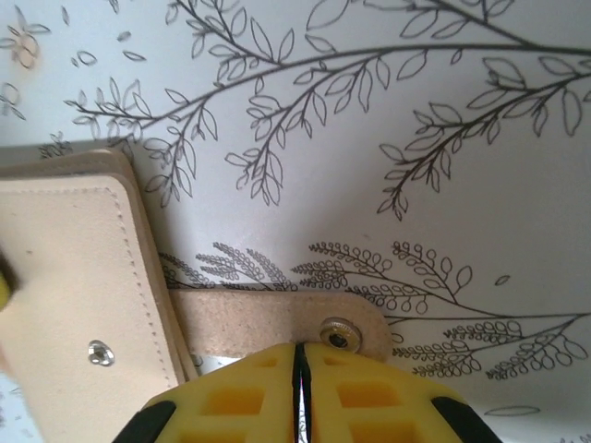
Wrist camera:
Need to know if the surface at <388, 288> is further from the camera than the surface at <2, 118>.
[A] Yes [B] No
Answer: B
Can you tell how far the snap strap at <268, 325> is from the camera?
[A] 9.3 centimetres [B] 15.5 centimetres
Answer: A
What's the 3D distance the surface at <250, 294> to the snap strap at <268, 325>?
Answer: 0.9 centimetres
